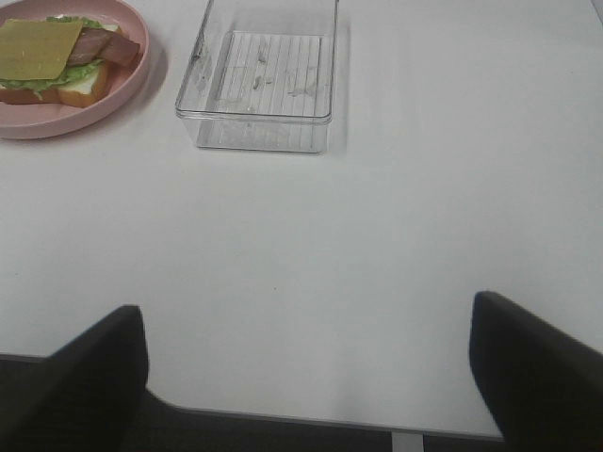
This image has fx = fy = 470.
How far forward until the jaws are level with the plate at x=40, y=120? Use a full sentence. Measured along the approach axis, the fingertips are short of the plate at x=40, y=120 by 34.7 cm.
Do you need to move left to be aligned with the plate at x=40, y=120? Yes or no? Yes.
